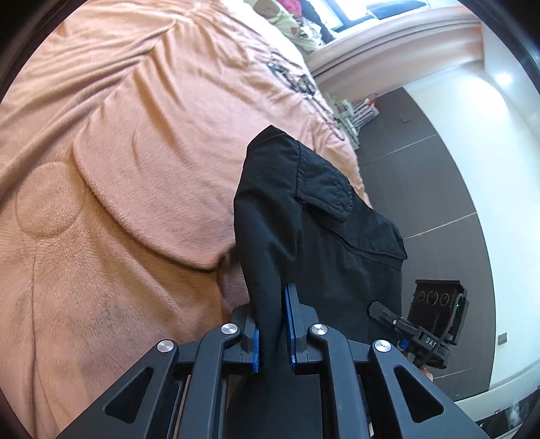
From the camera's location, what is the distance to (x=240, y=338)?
0.256 feet

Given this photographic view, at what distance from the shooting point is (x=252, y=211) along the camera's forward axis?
113mm

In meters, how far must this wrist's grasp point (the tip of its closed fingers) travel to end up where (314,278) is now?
0.04

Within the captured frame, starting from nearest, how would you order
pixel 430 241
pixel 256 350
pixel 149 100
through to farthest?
pixel 256 350, pixel 149 100, pixel 430 241

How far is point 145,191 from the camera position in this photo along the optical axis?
136mm

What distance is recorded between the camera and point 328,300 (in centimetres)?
15.4

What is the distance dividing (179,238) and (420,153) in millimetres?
1675

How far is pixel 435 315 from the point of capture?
13.5 cm

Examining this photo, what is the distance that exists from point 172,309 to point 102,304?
50 millimetres

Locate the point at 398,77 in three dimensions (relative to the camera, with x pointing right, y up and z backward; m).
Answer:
(1.036, 1.255, -1.108)

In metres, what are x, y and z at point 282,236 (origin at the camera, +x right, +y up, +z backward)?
(0.007, -0.002, -0.117)

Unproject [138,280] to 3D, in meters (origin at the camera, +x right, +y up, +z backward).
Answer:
(-0.085, -0.031, -0.114)

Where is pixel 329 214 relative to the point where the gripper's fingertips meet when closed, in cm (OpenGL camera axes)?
(4.3, 4.8, -1.9)

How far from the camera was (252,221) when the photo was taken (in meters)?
0.11

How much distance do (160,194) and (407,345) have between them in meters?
0.24

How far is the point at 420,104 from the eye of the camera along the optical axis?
116.9 centimetres

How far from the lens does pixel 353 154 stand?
23.82 inches

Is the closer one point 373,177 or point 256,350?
point 256,350

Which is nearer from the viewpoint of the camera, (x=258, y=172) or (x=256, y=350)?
(x=256, y=350)

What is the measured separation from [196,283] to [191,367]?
0.09m

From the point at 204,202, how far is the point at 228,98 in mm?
190

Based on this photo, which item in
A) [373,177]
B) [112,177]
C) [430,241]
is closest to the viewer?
[112,177]

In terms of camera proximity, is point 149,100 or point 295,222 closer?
point 295,222

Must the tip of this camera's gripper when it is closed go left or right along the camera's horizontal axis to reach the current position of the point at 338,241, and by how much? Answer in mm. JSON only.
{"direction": "right", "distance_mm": 55}

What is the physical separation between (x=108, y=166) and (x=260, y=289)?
0.14 meters

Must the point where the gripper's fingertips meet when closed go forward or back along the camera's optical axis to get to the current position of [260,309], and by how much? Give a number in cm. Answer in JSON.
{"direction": "back", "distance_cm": 3.6}

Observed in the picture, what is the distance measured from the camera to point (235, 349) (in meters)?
0.07
